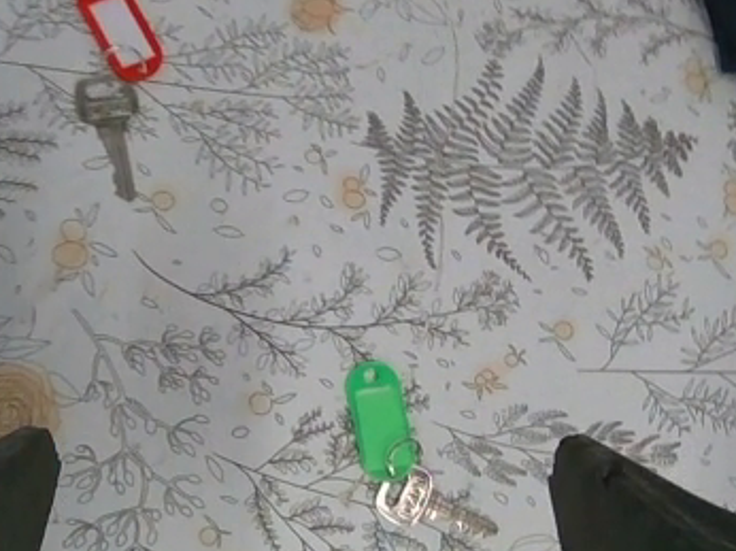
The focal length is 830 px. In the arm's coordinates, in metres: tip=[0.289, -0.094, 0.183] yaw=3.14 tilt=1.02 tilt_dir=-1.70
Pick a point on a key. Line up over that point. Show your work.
Key: pixel (107, 101)
Spot straight below the gripper: (210, 456)
Error right in the picture ≈ -0.043 m
Error up in the picture ≈ 0.141 m
Picture right, in the arm's axes = (cos(yaw), sin(yaw)) = (cos(3.14), sin(3.14)) = (-1.000, 0.002)
Picture up, in the arm's axes = (-sin(yaw), cos(yaw)) = (-0.002, -1.000)
Move = error right · picture right + error up · picture up = -0.043 · (-1.000, 0.002) + 0.141 · (-0.002, -1.000) = (0.043, -0.141) m
New position = tip + move = (0.289, -0.094) + (0.043, -0.141) = (0.332, -0.235) m
Distance to move = √(0.043² + (-0.141)²) = 0.147 m
Lined up before the move (within 0.02 m)? 0.147 ≥ 0.02, so no
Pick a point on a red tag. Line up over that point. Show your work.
Red tag: pixel (107, 5)
Spot straight below the gripper: (210, 456)
Error right in the picture ≈ -0.044 m
Error up in the picture ≈ 0.181 m
Picture right, in the arm's axes = (cos(yaw), sin(yaw)) = (cos(3.14), sin(3.14)) = (-1.000, 0.002)
Picture up, in the arm's axes = (-sin(yaw), cos(yaw)) = (-0.002, -1.000)
Move = error right · picture right + error up · picture up = -0.044 · (-1.000, 0.002) + 0.181 · (-0.002, -1.000) = (0.044, -0.181) m
New position = tip + move = (0.289, -0.094) + (0.044, -0.181) = (0.333, -0.275) m
Distance to move = √(0.044² + (-0.181)²) = 0.186 m
Lined up before the move (within 0.02 m)? 0.186 ≥ 0.02, so no
